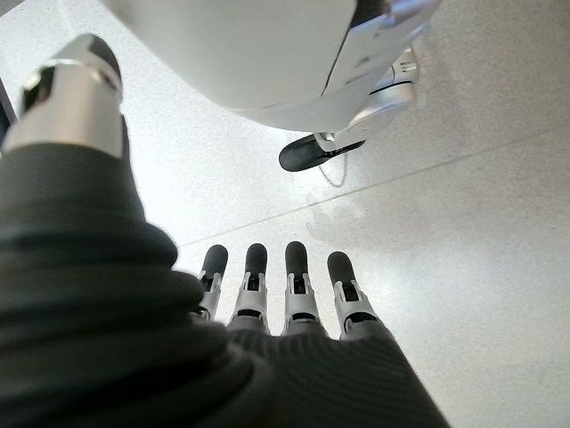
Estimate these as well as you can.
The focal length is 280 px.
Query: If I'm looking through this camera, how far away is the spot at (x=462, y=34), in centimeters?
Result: 55.1
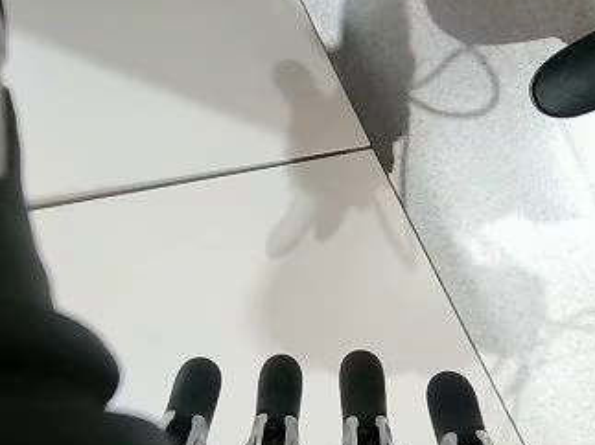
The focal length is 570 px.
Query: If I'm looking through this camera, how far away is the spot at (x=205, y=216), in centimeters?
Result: 24.7
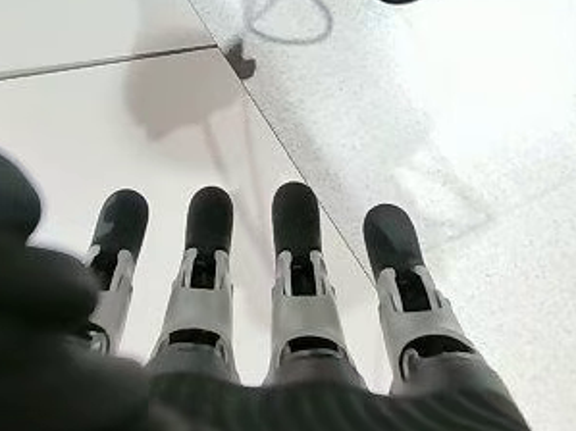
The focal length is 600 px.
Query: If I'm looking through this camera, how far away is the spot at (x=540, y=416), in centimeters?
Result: 65.5
